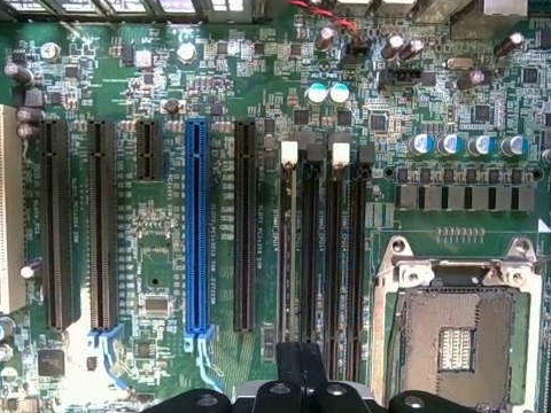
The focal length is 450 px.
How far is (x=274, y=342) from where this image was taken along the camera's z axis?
0.201 metres

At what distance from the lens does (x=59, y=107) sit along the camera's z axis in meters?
0.193

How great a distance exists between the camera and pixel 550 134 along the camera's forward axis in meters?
0.201

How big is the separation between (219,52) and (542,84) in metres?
0.142

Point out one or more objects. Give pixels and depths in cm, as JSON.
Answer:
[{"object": "open CPU socket", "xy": [459, 341], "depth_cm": 20.4}]

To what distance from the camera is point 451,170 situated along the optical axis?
0.200 m

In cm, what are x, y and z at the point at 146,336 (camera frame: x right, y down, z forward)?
(-5.8, 5.9, 19.9)

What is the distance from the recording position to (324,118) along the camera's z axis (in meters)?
0.198

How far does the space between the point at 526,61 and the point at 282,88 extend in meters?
0.107

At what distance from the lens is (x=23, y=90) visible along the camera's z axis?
0.191m

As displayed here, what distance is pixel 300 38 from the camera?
0.646ft

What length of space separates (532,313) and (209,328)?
14.5cm

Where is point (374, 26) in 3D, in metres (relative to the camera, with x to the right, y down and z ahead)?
(0.042, -0.077, 0.197)

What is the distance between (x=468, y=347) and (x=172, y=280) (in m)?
0.137

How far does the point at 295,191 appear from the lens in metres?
0.187
